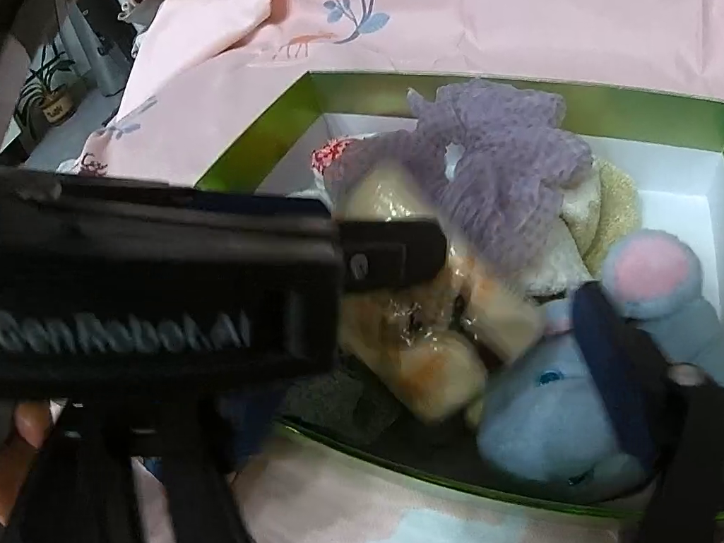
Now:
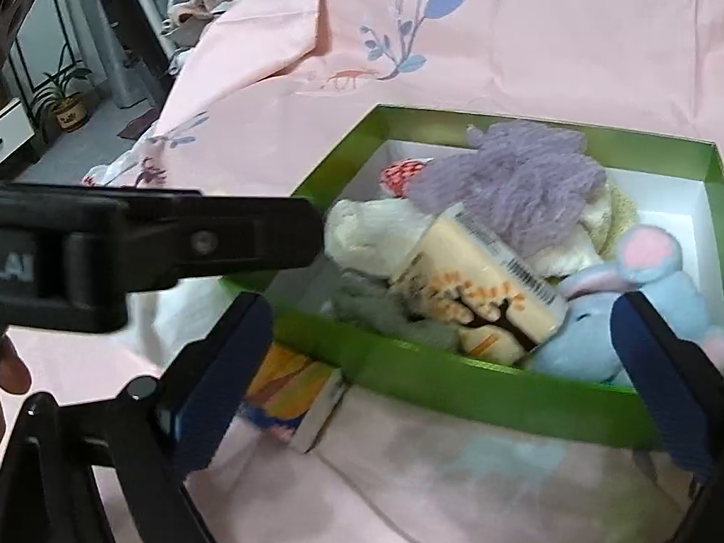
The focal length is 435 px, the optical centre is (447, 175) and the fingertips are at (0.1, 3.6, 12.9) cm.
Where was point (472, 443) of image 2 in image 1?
[407, 516]
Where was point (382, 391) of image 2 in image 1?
[300, 436]
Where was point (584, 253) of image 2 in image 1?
[561, 263]
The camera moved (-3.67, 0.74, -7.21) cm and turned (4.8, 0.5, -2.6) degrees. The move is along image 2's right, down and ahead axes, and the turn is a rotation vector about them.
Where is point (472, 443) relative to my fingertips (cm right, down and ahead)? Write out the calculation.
Same point in image 1: (407, 516)
Lens distortion: too large to triangulate
Estimated depth ≈ 19.4 cm
Right of the camera ≈ 1.3 cm
Down from the camera ≈ 13.9 cm
From the fingertips = (right, down, depth) − fingertips = (1.3, 13.9, 19.4) − (0.1, 3.6, 12.9) = (1.2, 10.3, 6.5) cm
If I closed now, would that point be between the fingertips? no
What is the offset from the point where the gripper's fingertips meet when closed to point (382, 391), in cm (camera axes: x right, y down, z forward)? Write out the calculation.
Same point in image 1: (300, 436)
Lens distortion: too large to triangulate
Estimated depth ≈ 21.5 cm
Right of the camera ≈ -3.5 cm
Down from the camera ≈ 11.8 cm
From the fingertips = (right, down, depth) − fingertips = (-3.5, 11.8, 21.5) − (0.1, 3.6, 12.9) = (-3.6, 8.2, 8.6) cm
If I closed now, would that point be between the fingertips? no
